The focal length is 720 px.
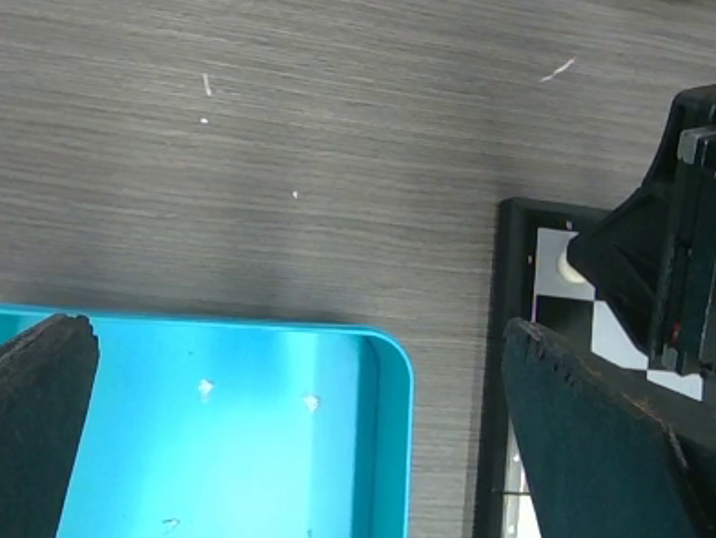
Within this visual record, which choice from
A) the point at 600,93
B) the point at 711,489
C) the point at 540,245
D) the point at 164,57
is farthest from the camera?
the point at 600,93

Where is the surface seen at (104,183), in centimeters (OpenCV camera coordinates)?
(-11.6, -3.9, 32.1)

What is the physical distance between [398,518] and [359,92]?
200mm

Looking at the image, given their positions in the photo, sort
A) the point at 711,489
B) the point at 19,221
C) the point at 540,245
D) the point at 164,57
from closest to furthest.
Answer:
the point at 711,489, the point at 19,221, the point at 164,57, the point at 540,245

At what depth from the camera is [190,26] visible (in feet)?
1.101

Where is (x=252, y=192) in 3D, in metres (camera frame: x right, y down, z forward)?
(-0.051, -0.036, 0.338)

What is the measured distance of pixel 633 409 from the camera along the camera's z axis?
97 mm

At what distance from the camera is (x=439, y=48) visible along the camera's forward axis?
0.368m

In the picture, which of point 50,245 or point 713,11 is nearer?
point 50,245

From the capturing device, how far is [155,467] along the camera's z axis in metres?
0.317

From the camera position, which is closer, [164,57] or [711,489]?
[711,489]

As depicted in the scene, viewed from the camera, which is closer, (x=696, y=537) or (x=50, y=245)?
(x=696, y=537)

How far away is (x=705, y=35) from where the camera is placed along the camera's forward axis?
0.410 meters

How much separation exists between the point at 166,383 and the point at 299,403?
6.2 centimetres

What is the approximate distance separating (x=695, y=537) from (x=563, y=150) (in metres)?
0.322

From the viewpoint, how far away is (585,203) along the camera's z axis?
383 mm

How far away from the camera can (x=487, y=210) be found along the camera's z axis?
0.368 m

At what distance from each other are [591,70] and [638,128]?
0.041m

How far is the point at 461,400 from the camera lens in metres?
0.358

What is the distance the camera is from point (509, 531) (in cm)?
34.3

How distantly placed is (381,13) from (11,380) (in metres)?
0.302

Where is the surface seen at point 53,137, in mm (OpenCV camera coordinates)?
(-139, -60, 316)
